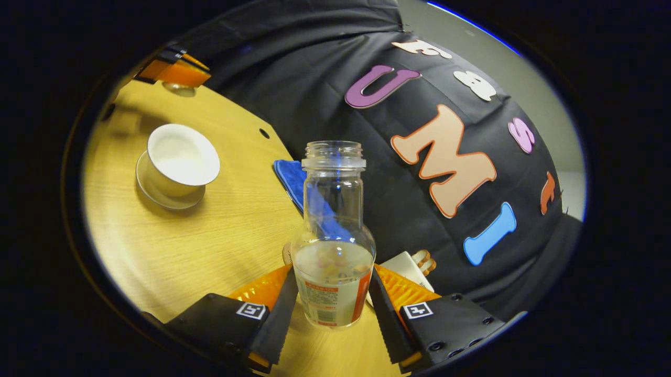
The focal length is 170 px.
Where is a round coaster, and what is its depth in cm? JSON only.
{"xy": [194, 198], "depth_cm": 16.7}
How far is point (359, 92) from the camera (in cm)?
57.4
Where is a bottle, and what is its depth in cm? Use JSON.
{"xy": [332, 246], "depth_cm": 9.1}
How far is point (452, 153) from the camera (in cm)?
47.2
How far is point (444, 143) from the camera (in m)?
0.482
